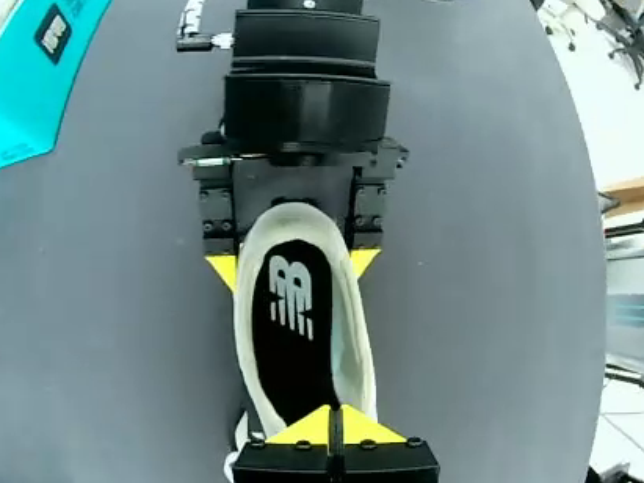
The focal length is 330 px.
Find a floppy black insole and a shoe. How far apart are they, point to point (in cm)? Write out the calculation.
Floppy black insole: pixel (293, 297), depth ≈ 22.9 cm
Shoe: pixel (303, 350), depth ≈ 23.1 cm
Gap across the image ≈ 3.9 cm
Depth gap = 23.1 - 22.9 = 0.2 cm
Straight-line distance = √(gap across the image² + depth gap²) = √(3.9² + 0.2²) = 3.9 cm
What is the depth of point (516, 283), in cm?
30.9
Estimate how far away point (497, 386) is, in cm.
30.2
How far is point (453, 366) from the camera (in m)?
0.292
